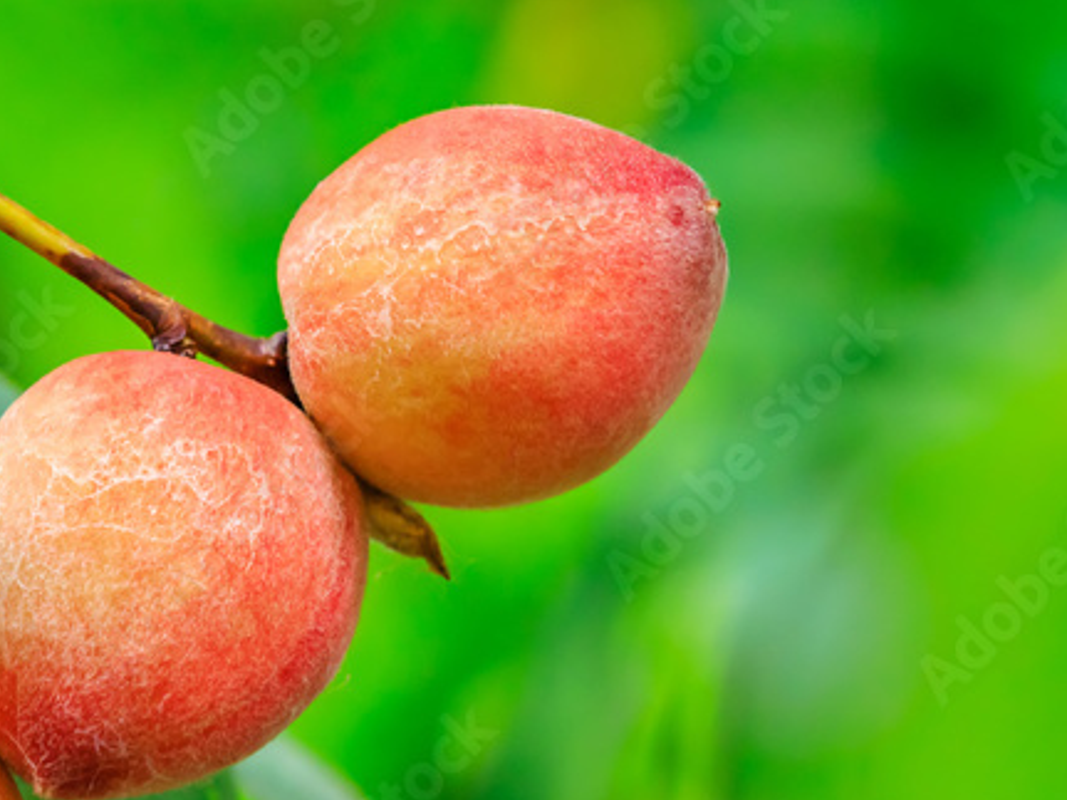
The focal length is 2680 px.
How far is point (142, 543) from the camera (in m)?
0.359
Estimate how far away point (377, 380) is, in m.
0.379
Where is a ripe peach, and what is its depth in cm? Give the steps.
Location: (147, 575)
Endpoints: (18, 769), (271, 392)
Span in the image = sqrt((271 - 18)**2 + (769 - 392)**2) = 454 px
True span ~ 6.2 cm
Distance = focal length * true span / span in the image = 2680 * 6.2 / 454 = 36.6 cm
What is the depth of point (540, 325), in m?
0.374
